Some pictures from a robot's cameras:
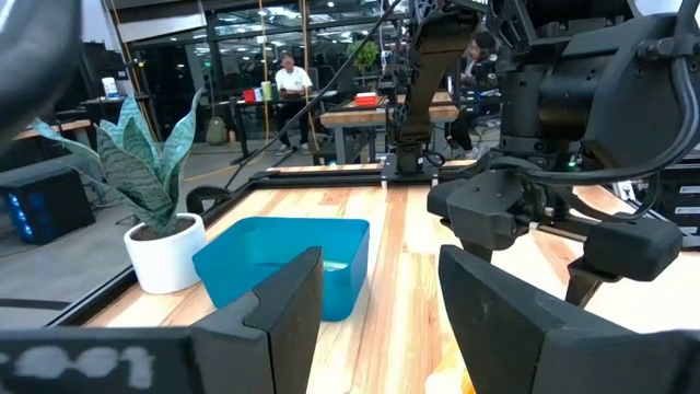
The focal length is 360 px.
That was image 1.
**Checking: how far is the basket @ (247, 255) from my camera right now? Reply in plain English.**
Maybe 0.51 m.

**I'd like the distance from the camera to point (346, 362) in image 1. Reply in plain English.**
Its depth is about 0.32 m.

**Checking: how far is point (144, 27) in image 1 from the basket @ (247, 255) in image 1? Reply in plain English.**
Straight line: 5.00 m.

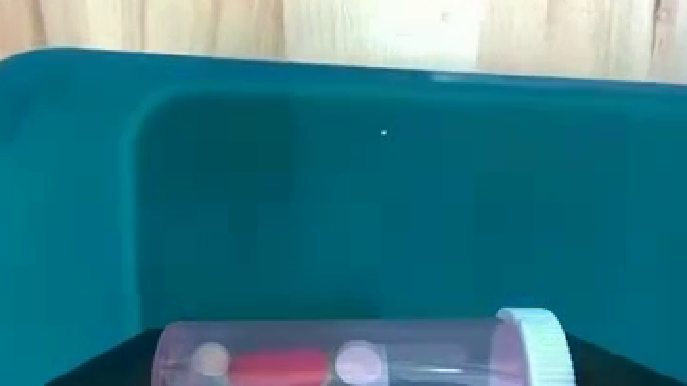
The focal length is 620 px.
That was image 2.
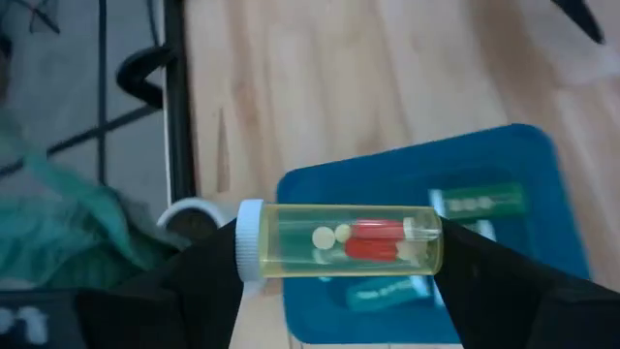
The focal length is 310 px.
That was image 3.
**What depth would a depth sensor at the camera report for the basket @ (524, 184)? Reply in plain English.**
It's roughly 0.22 m from the lens.

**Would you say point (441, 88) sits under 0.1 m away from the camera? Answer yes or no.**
No.

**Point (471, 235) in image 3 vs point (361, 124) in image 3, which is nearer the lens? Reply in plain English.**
Pretty sure it's point (471, 235) in image 3.

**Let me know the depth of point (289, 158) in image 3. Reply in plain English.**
Roughly 0.32 m.

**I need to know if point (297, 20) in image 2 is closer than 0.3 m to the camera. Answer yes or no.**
Yes.

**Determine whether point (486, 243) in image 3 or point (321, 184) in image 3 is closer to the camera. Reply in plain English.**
Pretty sure it's point (486, 243) in image 3.

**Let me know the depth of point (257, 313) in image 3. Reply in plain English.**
Estimated at 0.31 m.

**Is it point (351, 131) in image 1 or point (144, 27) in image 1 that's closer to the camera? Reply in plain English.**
Looks like point (351, 131) in image 1.

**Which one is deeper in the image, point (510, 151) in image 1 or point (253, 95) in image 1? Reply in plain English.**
It's point (253, 95) in image 1.

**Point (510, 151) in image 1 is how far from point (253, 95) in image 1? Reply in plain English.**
Close to 3.70 m.

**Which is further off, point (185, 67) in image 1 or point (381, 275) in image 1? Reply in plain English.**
Point (185, 67) in image 1 is more distant.

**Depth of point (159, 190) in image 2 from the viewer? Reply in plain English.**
I'd say 0.15 m.

